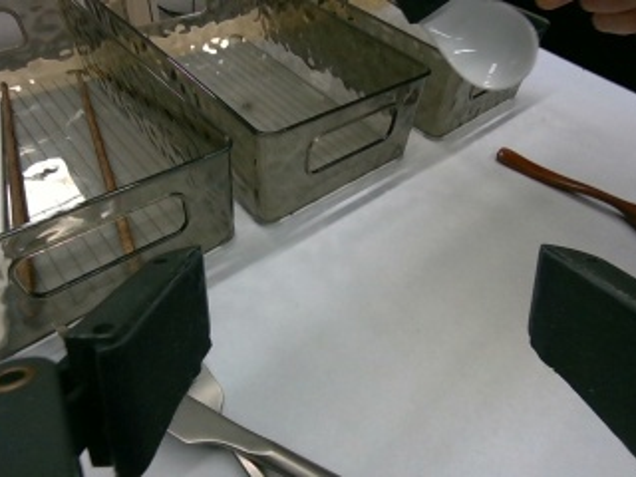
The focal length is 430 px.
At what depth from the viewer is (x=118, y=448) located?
0.220ft

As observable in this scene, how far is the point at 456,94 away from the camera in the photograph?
354 mm

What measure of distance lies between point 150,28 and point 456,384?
0.412 metres

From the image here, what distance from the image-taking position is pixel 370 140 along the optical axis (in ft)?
1.214

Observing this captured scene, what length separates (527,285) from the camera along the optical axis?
285mm

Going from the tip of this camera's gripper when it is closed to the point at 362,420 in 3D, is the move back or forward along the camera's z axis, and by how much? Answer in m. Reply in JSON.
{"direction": "forward", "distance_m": 0.105}

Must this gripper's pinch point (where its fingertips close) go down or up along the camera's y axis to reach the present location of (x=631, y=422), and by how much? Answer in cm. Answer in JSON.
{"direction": "down", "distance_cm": 2.4}

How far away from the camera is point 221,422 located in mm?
204

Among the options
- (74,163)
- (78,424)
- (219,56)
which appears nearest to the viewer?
(78,424)

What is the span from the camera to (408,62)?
0.323 meters

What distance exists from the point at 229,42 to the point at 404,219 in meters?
0.296

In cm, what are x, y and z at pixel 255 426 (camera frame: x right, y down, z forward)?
(-3.0, 9.2, 21.1)

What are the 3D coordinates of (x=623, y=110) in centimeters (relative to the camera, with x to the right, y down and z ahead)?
(33.9, -14.3, 46.2)

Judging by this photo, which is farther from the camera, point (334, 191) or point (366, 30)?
point (366, 30)

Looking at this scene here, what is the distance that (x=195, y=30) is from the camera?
1.463ft

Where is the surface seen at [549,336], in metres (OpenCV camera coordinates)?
(0.048, 0.020, 0.086)

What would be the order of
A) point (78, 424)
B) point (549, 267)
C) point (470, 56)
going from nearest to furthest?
1. point (78, 424)
2. point (549, 267)
3. point (470, 56)

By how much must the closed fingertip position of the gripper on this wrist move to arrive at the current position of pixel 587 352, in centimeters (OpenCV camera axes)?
(3.4, 1.4, -3.6)

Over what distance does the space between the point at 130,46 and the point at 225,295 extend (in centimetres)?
19.8

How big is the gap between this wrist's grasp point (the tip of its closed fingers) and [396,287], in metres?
0.168

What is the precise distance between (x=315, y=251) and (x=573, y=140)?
299 millimetres

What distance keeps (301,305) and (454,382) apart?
9.7 cm

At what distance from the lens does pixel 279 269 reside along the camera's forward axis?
275 mm

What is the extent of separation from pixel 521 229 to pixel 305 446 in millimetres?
224

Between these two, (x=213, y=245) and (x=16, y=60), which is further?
(x=16, y=60)

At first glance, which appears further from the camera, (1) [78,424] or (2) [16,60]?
(2) [16,60]

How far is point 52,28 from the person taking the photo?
1.219ft
